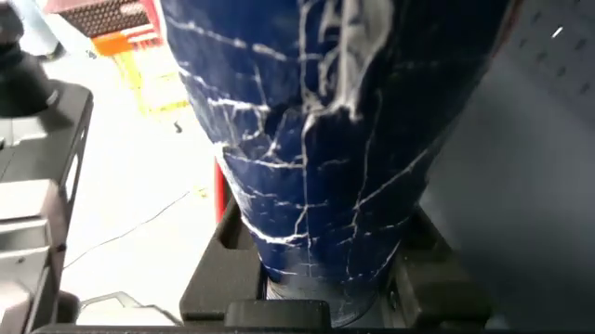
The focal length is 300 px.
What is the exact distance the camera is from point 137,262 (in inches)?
47.13

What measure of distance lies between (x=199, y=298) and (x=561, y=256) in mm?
232

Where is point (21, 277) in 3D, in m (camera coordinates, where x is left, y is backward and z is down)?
(0.288, -0.318, 0.119)

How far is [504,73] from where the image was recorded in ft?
0.974

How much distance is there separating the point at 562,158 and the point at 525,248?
90 millimetres

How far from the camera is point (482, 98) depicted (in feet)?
0.932

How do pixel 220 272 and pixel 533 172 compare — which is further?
pixel 533 172

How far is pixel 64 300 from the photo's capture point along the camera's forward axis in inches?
13.53

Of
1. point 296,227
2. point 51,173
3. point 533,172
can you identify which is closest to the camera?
point 296,227

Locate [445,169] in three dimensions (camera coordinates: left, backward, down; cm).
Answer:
(-11.9, -24.4, 0.3)

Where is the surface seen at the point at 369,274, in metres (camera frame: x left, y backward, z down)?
(-0.019, -0.081, 0.029)

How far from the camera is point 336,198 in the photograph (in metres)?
0.056

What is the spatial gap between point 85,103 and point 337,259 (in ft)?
1.972

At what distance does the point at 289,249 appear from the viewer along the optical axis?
69 millimetres

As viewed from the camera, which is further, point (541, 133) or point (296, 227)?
point (541, 133)

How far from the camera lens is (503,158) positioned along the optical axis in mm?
242

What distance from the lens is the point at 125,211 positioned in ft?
4.417

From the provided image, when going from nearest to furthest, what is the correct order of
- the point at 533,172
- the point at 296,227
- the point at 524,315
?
the point at 296,227, the point at 524,315, the point at 533,172

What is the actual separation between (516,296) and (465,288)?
15.6 cm

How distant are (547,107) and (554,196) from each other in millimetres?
86

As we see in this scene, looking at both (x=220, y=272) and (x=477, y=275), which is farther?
(x=477, y=275)

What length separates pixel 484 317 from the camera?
0.226 feet

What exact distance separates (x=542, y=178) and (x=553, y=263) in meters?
0.066
